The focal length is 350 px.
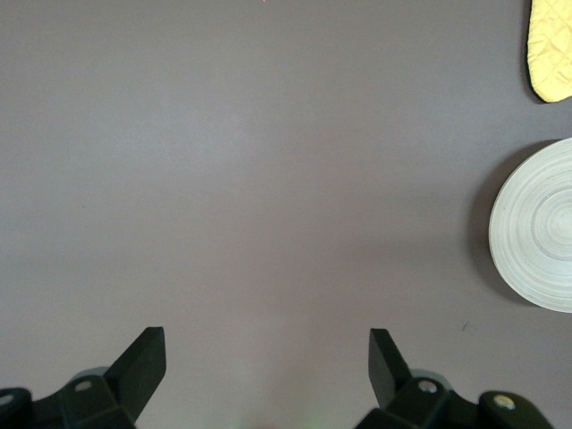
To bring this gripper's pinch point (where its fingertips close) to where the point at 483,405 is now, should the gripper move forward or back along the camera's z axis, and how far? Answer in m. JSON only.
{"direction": "back", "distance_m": 0.068}

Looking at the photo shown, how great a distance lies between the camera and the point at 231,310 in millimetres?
662

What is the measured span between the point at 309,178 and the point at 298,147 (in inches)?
2.29

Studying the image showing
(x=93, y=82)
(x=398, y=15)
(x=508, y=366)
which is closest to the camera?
(x=398, y=15)

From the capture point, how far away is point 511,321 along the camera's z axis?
25.26 inches

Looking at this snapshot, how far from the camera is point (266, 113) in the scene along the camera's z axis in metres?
0.600

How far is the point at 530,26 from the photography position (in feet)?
1.788

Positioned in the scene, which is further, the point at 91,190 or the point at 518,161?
the point at 91,190

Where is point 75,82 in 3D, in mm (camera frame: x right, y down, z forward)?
(-378, -240, 608)

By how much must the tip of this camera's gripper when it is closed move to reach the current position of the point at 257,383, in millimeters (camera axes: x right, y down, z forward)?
(-51, 267, 522)

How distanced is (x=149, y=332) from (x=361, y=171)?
51.5 cm

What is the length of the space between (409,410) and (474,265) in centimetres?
61.7

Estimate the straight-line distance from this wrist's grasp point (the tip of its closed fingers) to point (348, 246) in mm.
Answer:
481

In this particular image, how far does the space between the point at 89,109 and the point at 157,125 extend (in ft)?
0.415

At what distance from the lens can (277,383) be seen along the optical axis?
2.244 feet

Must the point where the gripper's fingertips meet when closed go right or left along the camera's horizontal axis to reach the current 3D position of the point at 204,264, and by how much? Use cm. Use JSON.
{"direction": "left", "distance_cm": 14.8}

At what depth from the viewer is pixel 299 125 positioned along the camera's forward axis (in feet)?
1.971

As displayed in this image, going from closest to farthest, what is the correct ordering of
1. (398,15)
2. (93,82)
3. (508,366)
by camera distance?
(398,15)
(93,82)
(508,366)

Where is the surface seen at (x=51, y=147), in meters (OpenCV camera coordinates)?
(-0.435, -0.131, 0.628)

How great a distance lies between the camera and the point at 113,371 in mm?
116

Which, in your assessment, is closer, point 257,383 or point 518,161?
point 518,161

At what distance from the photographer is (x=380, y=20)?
0.568m

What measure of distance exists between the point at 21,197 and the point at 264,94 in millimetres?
497

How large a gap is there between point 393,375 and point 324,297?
21.40 inches

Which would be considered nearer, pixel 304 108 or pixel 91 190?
pixel 304 108

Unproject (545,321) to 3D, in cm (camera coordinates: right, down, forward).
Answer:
(47.8, 19.2, 63.9)

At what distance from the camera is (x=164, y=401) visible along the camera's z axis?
70.3 centimetres
